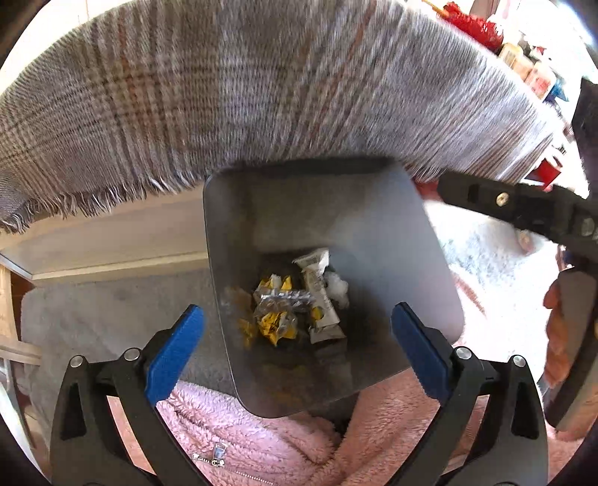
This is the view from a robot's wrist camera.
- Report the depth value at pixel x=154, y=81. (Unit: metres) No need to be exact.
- 0.08 m
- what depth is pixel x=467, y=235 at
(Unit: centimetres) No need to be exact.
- 50 cm
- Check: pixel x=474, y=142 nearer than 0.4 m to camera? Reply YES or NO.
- YES
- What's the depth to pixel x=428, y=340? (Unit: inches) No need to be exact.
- 3 in
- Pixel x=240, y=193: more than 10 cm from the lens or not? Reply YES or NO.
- YES
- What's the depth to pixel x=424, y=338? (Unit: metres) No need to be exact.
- 0.07 m
